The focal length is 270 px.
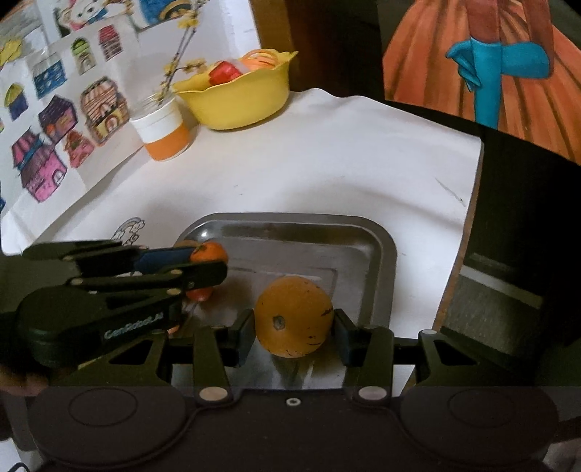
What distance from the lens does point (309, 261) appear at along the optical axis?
0.214 metres

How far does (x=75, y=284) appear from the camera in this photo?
0.105 m

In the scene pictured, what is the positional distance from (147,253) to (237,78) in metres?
0.266

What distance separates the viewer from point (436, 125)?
0.339 m

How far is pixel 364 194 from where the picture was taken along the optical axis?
26.3 centimetres

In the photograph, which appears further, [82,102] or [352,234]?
[82,102]

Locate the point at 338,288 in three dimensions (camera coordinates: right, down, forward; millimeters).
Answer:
(32, 27, 192)

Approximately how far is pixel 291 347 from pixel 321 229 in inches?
4.53

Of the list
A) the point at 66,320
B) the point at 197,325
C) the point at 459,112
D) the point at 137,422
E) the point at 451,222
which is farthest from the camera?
the point at 459,112

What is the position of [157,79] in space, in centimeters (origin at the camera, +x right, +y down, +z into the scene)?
(-23.8, -30.0, 36.3)

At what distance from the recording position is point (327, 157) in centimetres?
31.6

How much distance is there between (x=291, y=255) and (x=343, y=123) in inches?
9.86

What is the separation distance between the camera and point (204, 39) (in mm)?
389

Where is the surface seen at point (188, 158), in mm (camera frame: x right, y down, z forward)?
(-163, -143, 384)

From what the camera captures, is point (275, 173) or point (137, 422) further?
point (275, 173)

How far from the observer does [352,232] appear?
8.20 inches

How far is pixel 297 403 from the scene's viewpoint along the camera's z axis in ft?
0.175

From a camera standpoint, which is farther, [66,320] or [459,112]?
[459,112]

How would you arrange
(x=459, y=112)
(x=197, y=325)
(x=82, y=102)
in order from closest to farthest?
(x=197, y=325) → (x=82, y=102) → (x=459, y=112)

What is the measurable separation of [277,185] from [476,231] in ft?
2.409

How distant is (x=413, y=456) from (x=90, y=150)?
0.477m

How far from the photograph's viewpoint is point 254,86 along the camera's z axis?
0.332m

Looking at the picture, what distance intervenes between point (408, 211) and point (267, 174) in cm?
16.8
